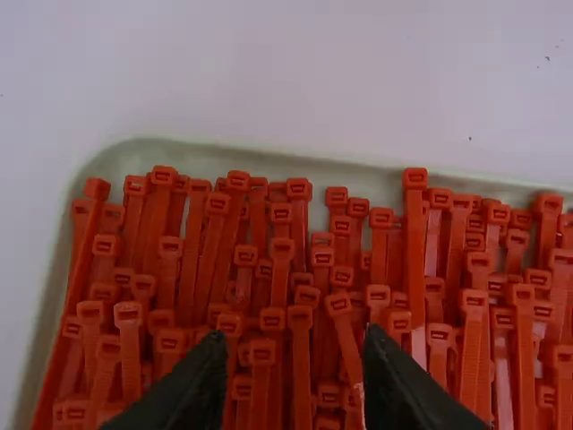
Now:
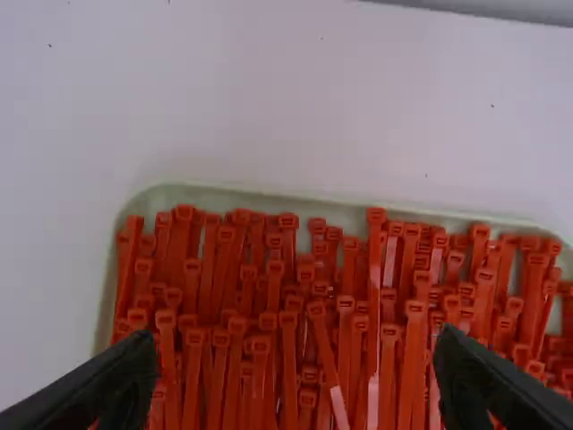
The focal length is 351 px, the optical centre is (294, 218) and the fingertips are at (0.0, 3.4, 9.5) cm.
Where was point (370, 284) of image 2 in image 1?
[409, 270]
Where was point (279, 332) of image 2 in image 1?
[287, 336]
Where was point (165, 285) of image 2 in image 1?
[133, 271]
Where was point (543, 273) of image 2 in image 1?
out of view
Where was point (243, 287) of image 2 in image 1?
[239, 274]
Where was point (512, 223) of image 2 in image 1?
out of view
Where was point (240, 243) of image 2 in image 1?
[236, 215]
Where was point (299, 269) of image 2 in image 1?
[313, 251]
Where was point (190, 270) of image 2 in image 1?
[167, 252]
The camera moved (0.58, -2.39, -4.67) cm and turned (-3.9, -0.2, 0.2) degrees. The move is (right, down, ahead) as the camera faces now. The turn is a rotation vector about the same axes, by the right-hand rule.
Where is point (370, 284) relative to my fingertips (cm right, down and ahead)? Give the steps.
Match in image 1: (409, 270)
Lens distortion: small
Corrected for the turn = (409, 270) rotated by (3.9, 0.2, -0.2) degrees = (410, 245)
Disparity in x = 410 - 370 = 40 px
Pixels from centre = 410 - 294 = 116 px
Depth = (focal length * move right - pixels from centre * move ahead) / disparity = (351 * 0.58 - 116 * (-4.67)) / 40 = (203.58 - (-541.72)) / 40 = 745.3 / 40 = 18.6 cm
Right of the camera = (x - centre x) * depth / focal length = (370 - 294) * 18.6 / 351 = 4.0 cm
Down from the camera = (y - centre y) * depth / focal length = (284 - 218) * 18.6 / 351 = 3.5 cm
Offset = (right, down, depth) - fingertips = (4.0, 3.5, 18.6) - (0.0, 3.4, 9.5) = (4.0, 0.1, 9.1) cm
Would the fingertips close on that exact spot? no
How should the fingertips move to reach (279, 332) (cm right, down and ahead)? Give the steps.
Match in image 1: (287, 336)
Lens distortion: small
Corrected for the turn = (287, 336) rotated by (3.9, 0.2, -0.2) degrees = (289, 310)
Disparity in y = 310 - 332 = -22 px
Pixels from centre = 310 - 218 = 92 px
Depth = (focal length * move down - pixels from centre * move ahead) / disparity = (351 * (-2.39) - 92 * (-4.67)) / (-22) = (-838.89 - (-429.64)) / (-22) = -409.25 / (-22) = 18.6 cm
Right of the camera = (x - centre x) * depth / focal length = (279 - 294) * 18.6 / 351 = -0.8 cm
Down from the camera = (y - centre y) * depth / focal length = (332 - 218) * 18.6 / 351 = 6.0 cm
Offset = (right, down, depth) - fingertips = (-0.8, 6.0, 18.6) - (0.0, 3.4, 9.5) = (-0.8, 2.6, 9.1) cm
Would the fingertips close on that exact spot? no
